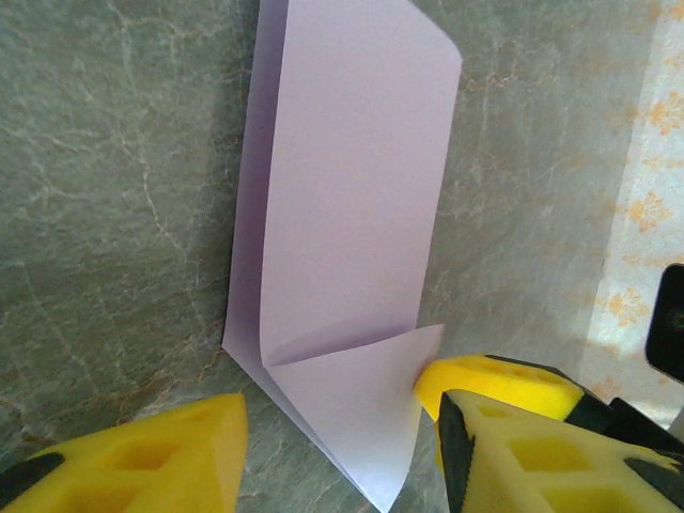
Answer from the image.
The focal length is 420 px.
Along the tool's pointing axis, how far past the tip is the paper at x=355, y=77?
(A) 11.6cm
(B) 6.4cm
B
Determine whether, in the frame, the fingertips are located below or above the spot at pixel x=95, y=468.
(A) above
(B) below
A
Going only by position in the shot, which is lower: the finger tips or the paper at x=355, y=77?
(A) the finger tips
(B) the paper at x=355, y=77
A
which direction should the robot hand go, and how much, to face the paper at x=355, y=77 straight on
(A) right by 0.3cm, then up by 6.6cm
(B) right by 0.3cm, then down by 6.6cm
A
